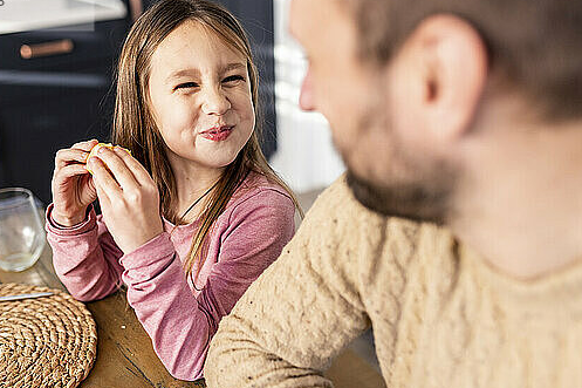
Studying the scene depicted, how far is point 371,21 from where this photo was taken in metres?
0.54

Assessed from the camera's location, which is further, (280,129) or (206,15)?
(280,129)

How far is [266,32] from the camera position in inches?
140

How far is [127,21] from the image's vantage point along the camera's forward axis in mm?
3029

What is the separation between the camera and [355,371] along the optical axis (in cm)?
95

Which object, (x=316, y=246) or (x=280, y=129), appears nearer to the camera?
(x=316, y=246)

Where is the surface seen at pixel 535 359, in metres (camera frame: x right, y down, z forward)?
(0.23, 0.15, 0.67)

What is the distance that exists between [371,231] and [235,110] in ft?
1.41

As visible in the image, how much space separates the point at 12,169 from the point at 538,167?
8.79 feet

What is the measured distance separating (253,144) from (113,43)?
1914 millimetres

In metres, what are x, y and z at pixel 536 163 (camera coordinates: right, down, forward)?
(0.19, -0.02, 0.56)

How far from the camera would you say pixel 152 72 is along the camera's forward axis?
1.19m

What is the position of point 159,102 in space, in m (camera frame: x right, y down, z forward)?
(-0.22, -0.15, 1.18)

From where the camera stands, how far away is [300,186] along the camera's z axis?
3789 mm

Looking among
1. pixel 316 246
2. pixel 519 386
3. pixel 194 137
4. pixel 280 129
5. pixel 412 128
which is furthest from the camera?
pixel 280 129

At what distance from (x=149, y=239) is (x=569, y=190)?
60 centimetres

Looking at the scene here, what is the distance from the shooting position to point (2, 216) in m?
1.16

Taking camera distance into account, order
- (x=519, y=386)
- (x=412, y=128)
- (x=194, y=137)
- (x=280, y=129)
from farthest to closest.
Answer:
(x=280, y=129)
(x=194, y=137)
(x=519, y=386)
(x=412, y=128)

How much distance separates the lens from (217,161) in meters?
1.17

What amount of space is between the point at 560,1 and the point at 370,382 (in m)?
0.59

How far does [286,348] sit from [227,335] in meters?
0.09

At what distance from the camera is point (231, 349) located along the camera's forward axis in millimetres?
877

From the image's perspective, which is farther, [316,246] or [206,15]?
[206,15]
